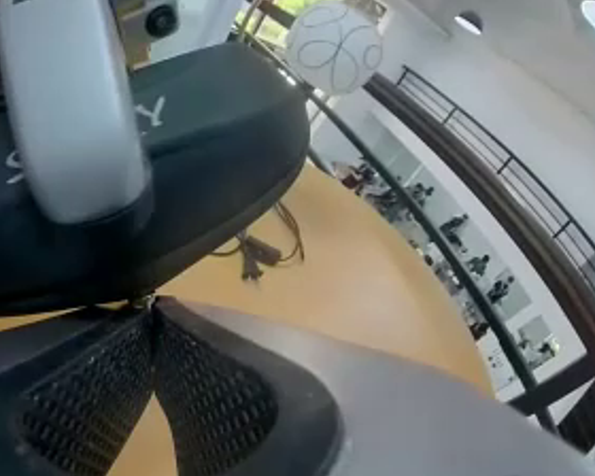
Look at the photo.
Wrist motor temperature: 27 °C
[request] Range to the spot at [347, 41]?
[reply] 14.9 in.
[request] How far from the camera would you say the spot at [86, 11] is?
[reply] 1.9 in.
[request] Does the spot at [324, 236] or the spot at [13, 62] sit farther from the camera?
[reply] The spot at [324, 236].
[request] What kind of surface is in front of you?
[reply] A rounded, light orange-brown tabletop
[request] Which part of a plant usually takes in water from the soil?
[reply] The roots
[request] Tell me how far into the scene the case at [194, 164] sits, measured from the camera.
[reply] 2.9 in.
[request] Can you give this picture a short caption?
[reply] Black case on a table above a busy room
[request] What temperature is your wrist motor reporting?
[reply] My wrist motor is reporting 27 °C.
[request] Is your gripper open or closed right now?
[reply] It looks closed, with the tips of its two fingers meeting.
